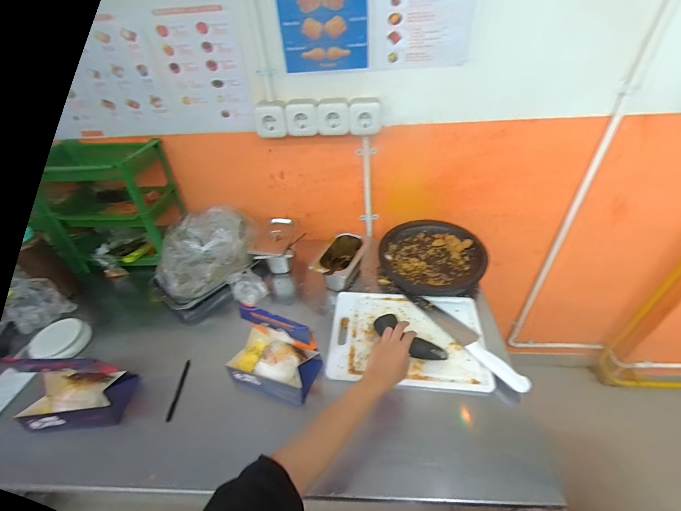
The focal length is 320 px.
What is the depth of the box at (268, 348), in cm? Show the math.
Endpoints: (240, 305), (301, 404)
Physical size ~ 24.4 cm
Size in the image = sqrt((301 - 240)**2 + (404 - 305)**2) = 116 px
Depth = focal length * physical size / size in the image = 320 * 24.4 / 116 = 67.3 cm
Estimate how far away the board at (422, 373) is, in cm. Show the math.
Endpoints: (324, 367), (495, 381)
Physical size ~ 40.4 cm
Size in the image = sqrt((495 - 324)**2 + (381 - 367)**2) = 172 px
Depth = focal length * physical size / size in the image = 320 * 40.4 / 172 = 75.2 cm
